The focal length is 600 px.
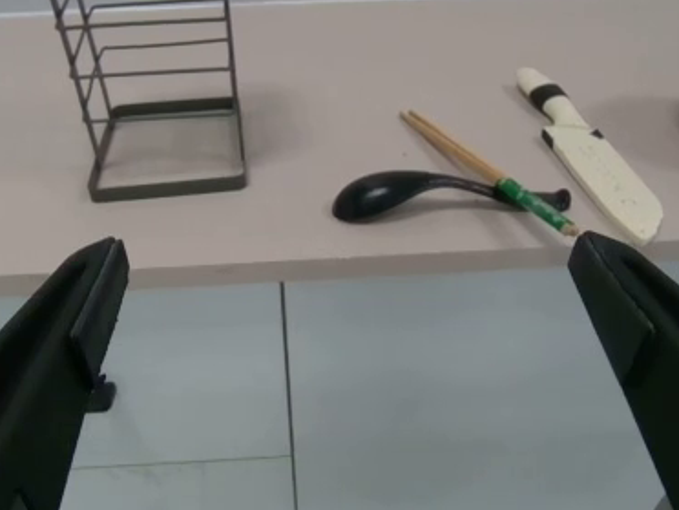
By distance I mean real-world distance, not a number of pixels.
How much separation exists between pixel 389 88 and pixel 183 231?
0.292m

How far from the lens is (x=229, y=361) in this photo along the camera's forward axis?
439 mm

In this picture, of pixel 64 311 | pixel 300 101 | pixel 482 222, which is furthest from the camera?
pixel 300 101

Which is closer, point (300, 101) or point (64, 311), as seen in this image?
point (64, 311)

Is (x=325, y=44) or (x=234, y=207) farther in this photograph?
(x=325, y=44)

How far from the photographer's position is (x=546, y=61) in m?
0.669

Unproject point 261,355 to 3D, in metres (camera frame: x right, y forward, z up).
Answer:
(-0.058, 0.440, -0.075)

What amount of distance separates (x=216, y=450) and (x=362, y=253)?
0.801ft

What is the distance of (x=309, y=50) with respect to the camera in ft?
2.283

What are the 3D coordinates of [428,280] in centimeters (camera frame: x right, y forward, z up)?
(6.0, 40.8, -1.8)

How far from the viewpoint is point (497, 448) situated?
54.2 cm

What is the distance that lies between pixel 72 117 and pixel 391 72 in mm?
319

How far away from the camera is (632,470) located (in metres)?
0.587

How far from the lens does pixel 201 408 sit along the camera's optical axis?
47.1 centimetres

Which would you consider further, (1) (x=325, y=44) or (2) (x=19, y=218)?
(1) (x=325, y=44)

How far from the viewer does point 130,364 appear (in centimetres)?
43.5

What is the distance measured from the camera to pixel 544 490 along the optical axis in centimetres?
59.6

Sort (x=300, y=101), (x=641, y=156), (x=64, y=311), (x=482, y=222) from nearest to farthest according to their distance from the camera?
(x=64, y=311) < (x=482, y=222) < (x=641, y=156) < (x=300, y=101)

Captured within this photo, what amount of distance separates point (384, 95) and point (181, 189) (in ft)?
0.799

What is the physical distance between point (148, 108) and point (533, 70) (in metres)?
0.365

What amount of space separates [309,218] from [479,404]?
22.1 centimetres

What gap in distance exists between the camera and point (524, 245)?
0.390 metres

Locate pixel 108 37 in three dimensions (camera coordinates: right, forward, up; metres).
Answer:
(-0.280, 0.729, 0.263)
